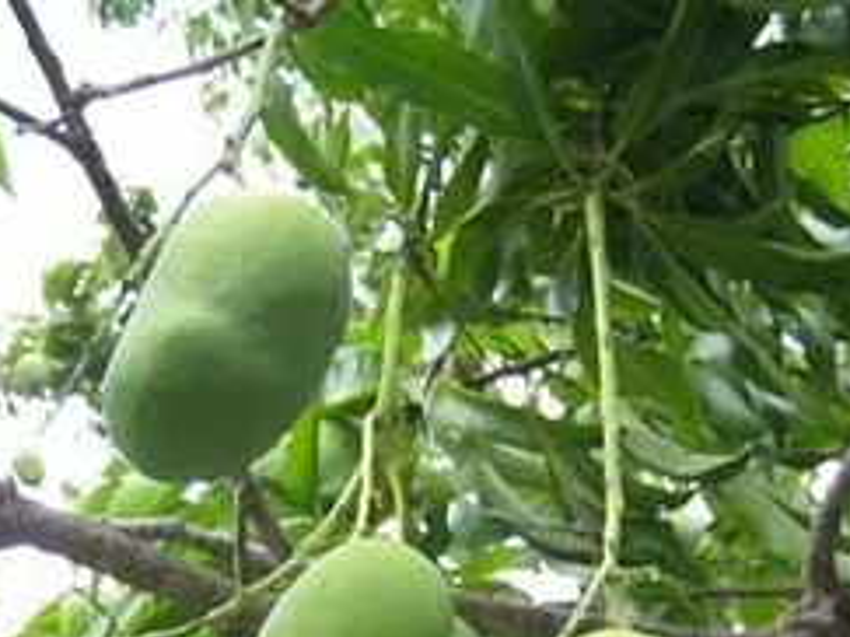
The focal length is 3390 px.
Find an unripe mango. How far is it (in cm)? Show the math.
Location: (229, 334)
Opposite edges: (145, 470), (309, 204)
Size in pixels = √((309 − 145)² + (470 − 204)²) = 312 px
Physical size ≈ 9.6 cm
Depth = focal length × physical size / size in pixels = 3390 × 9.6 / 312 = 104.3 cm
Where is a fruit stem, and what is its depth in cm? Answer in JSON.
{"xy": [610, 439], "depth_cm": 106.2}
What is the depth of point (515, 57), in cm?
118.0
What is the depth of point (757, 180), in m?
1.27
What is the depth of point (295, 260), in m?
1.06
